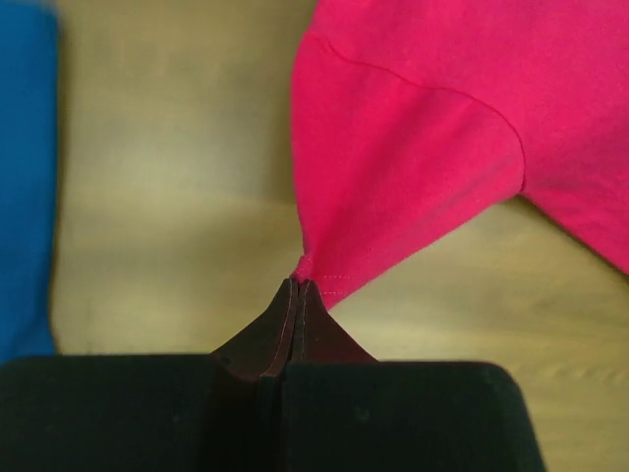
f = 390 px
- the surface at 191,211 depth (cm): 28
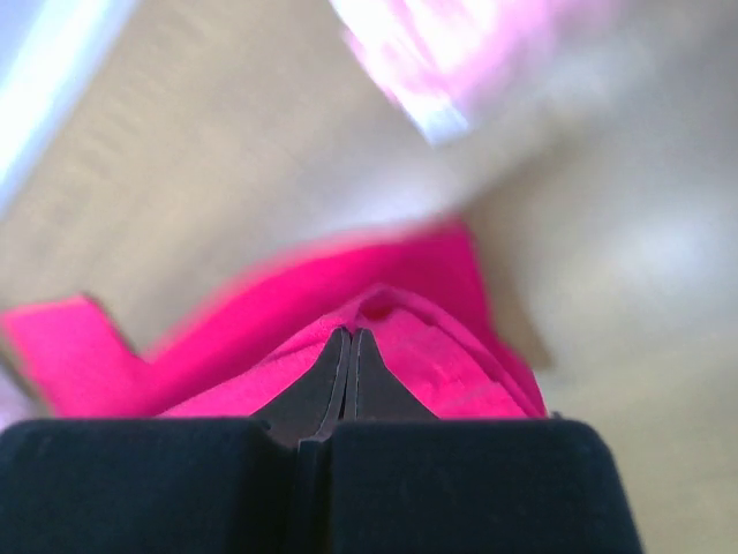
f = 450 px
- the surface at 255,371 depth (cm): 42
